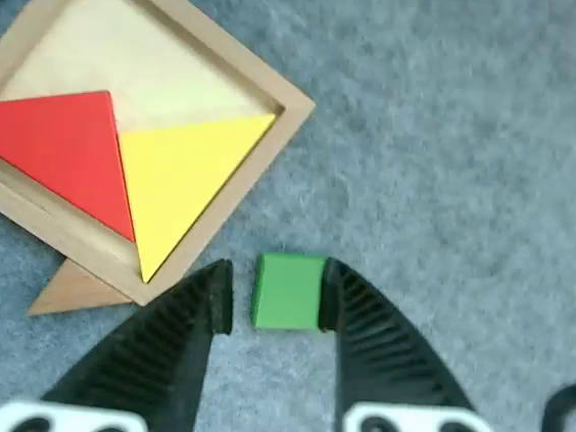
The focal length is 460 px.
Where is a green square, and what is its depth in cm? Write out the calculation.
Pixel: (289, 294)
Edge pixels: (284, 329), (292, 253)
Apparent size = sqrt((292 - 284)^2 + (329 - 253)^2) = 76 px
Real size: about 3.6 cm
Distance from the camera = focal length * real size / apparent size = 460 * 3.6 / 76 = 21.8 cm
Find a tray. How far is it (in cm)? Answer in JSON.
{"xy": [295, 104], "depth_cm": 20.4}
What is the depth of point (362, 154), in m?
0.22
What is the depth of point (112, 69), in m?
0.20
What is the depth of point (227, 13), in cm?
20.6
